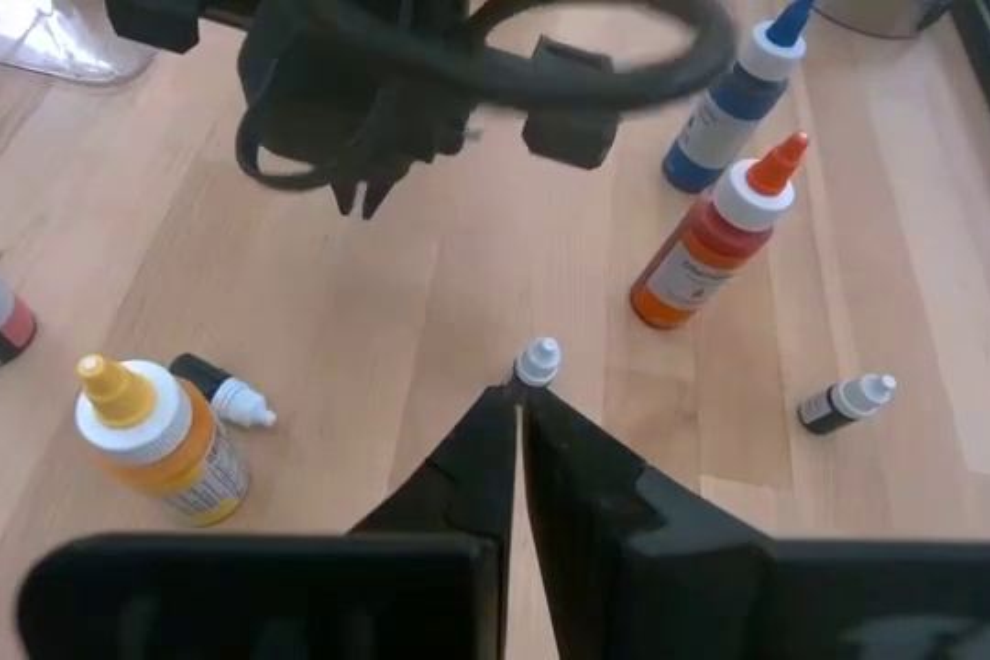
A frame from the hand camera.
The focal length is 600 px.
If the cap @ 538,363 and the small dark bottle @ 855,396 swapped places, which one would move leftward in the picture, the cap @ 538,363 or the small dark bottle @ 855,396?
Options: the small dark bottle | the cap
the small dark bottle
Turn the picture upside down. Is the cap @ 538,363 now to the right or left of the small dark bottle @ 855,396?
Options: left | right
right
